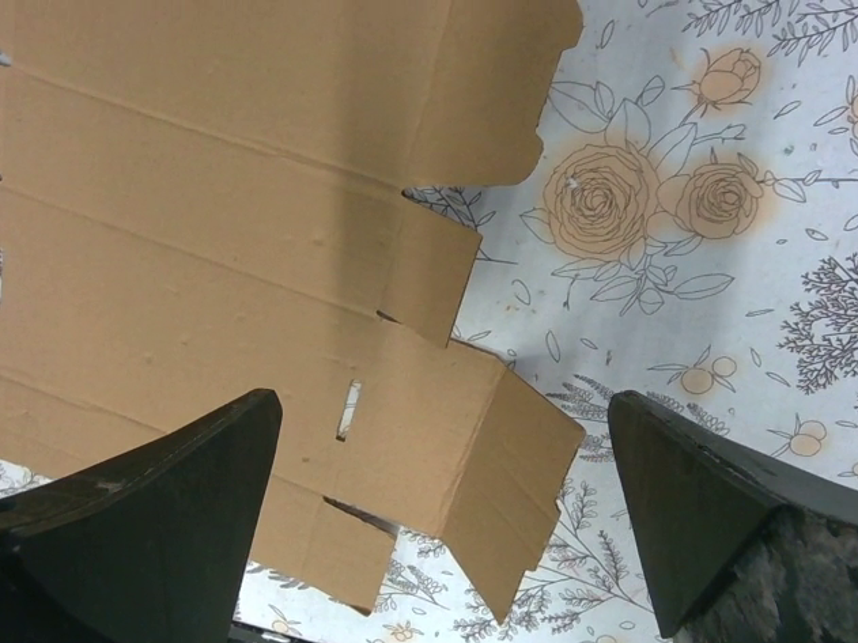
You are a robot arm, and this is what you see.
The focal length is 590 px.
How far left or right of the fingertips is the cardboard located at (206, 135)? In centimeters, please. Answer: left by 9.5
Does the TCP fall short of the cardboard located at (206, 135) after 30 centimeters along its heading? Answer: No.
